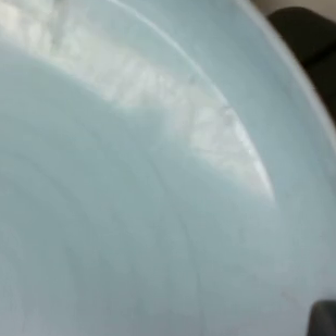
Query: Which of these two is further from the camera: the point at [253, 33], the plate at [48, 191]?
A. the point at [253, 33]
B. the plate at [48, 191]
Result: B. the plate at [48, 191]
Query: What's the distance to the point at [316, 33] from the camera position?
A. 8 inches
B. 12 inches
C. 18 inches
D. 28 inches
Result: D. 28 inches
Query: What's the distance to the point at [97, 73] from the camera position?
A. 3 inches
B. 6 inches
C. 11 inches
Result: B. 6 inches
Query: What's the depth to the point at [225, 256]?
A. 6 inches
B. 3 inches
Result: A. 6 inches
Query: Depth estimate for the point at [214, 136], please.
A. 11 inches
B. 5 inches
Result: B. 5 inches
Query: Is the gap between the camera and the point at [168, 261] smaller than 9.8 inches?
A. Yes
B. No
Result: A. Yes
